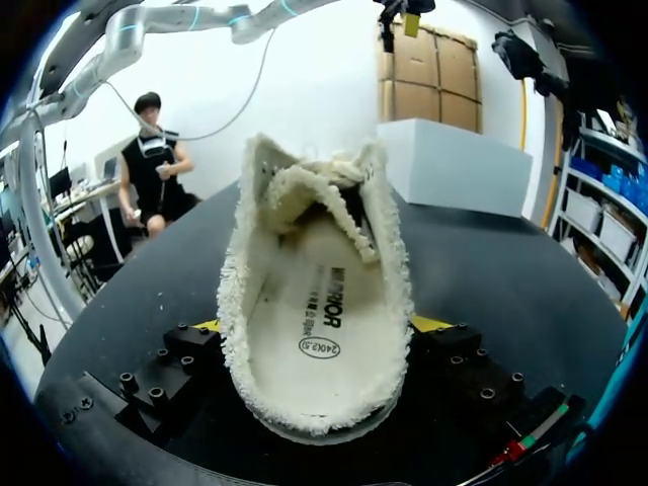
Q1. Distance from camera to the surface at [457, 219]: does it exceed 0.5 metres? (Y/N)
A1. N

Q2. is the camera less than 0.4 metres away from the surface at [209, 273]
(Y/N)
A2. Y

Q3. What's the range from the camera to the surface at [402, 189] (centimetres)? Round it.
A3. 37 centimetres, roughly.

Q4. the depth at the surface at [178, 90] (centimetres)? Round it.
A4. 117 centimetres or so.

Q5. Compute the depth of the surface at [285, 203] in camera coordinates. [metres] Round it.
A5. That's 0.12 metres.

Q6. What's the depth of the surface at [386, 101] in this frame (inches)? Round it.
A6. The camera is 45 inches from the surface at [386, 101].

